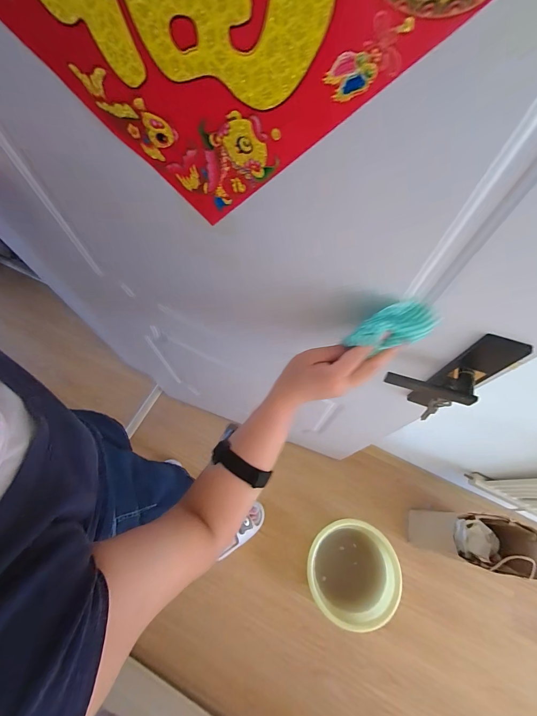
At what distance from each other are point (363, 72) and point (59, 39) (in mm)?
242

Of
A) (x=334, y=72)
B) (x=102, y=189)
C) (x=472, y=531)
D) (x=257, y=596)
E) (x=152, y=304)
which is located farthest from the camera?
(x=257, y=596)

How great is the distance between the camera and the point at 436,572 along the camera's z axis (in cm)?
116.3

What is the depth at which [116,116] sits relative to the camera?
0.28 m

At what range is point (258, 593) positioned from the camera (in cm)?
113.8

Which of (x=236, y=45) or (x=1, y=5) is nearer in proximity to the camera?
(x=236, y=45)

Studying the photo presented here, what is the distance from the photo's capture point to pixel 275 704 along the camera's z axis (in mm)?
1017

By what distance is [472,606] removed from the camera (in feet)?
3.64

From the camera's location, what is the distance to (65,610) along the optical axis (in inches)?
7.04

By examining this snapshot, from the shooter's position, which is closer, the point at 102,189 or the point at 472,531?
the point at 102,189

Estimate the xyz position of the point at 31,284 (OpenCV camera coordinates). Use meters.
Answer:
(-1.329, -0.410, 1.698)

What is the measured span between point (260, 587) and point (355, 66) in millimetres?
1425

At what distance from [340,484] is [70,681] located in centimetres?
128.3

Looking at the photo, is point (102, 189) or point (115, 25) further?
point (102, 189)

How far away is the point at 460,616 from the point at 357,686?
0.44 meters

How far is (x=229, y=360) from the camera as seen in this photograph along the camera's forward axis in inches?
30.37

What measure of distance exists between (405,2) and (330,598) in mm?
1427

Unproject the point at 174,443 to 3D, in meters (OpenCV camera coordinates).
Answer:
(-0.425, 0.386, 1.368)

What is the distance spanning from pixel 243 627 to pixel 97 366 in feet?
4.35

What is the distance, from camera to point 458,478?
1121mm

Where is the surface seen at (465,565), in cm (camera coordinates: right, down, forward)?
(75.5, 79.8, 116.1)

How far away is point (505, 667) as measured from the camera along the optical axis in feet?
3.39

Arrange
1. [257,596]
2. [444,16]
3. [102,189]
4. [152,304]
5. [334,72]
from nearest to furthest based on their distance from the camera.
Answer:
[444,16] < [334,72] < [102,189] < [152,304] < [257,596]
